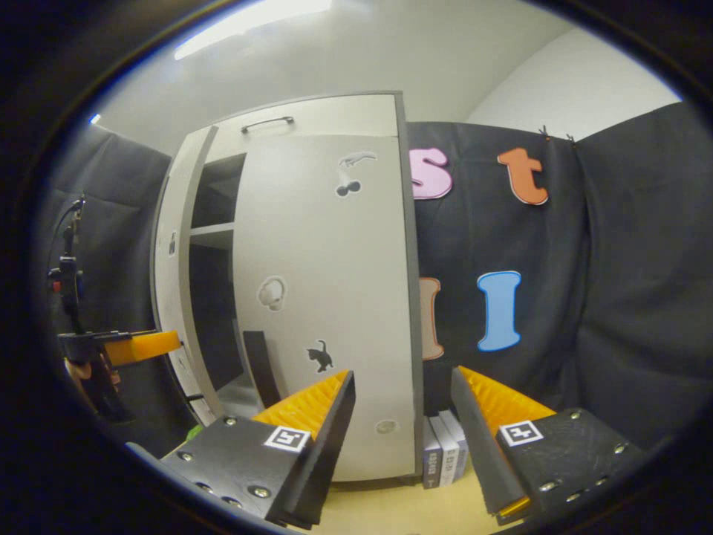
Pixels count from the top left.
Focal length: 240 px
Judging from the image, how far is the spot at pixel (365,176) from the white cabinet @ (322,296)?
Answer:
I'd say 22.3 centimeters.
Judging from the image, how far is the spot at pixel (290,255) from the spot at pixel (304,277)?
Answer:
I'd say 4.3 centimeters.
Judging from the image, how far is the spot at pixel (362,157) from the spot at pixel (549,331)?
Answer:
I'd say 82.8 centimeters.
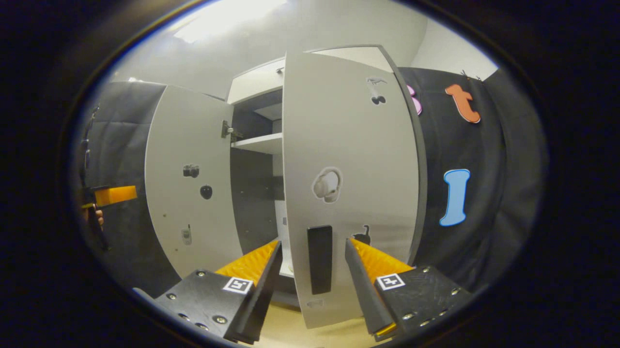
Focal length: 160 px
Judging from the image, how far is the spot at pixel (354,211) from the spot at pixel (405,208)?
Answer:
I'd say 11.7 centimeters.
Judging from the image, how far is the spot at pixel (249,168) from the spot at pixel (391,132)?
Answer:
I'd say 47.9 centimeters.
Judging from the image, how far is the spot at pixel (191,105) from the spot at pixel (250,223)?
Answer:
I'd say 48.4 centimeters.
